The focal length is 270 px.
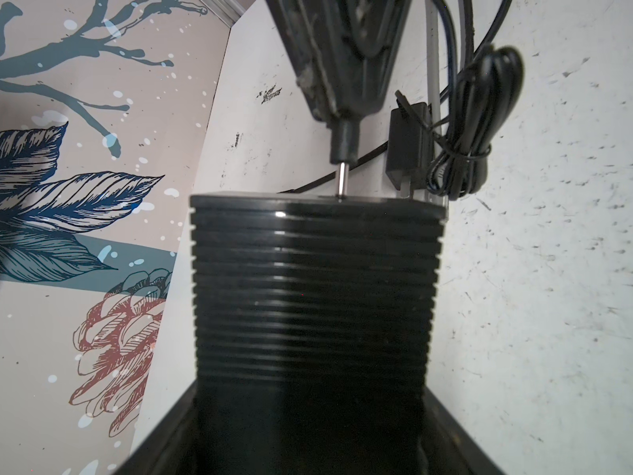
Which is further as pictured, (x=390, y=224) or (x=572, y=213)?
(x=572, y=213)

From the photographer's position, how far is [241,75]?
0.508m

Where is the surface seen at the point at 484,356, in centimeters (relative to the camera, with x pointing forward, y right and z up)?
(16.3, 9.8, -6.5)

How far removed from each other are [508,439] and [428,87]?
0.773ft

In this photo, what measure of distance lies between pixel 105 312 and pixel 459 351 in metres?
0.539

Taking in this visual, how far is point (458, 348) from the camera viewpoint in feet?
0.564

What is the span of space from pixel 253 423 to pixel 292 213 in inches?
2.26

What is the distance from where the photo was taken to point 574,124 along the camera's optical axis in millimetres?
162

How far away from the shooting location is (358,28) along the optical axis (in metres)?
0.065

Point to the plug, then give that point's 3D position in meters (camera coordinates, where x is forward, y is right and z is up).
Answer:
(345, 137), at (0.075, 0.008, 0.026)

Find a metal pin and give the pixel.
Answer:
[342, 181]

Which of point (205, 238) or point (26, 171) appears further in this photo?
point (26, 171)

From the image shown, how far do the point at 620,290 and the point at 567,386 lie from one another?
0.165 feet

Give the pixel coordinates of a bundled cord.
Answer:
(474, 123)

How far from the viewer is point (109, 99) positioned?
1.552 feet

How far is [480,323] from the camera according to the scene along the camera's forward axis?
0.168m

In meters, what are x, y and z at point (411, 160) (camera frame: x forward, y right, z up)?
(0.198, 0.069, 0.053)

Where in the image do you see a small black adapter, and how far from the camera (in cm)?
(409, 152), 20.0 cm

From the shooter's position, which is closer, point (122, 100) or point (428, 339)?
point (428, 339)

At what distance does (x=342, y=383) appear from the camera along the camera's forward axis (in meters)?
0.074

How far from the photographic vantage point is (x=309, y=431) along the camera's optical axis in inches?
2.98
